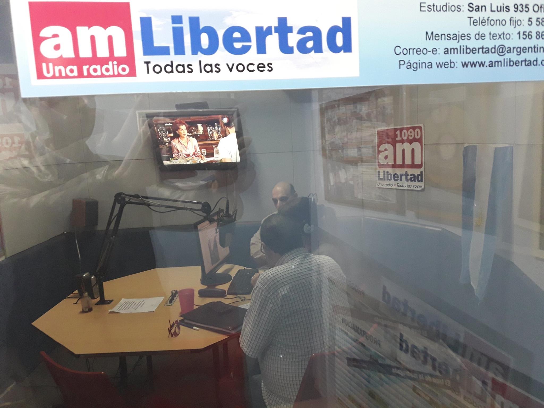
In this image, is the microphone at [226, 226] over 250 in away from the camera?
No.
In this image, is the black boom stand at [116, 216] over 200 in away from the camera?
No.
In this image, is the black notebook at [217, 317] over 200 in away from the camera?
No.
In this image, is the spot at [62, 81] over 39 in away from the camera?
Yes.
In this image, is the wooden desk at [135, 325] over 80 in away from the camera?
Yes.
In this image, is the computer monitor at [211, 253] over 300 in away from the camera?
No.
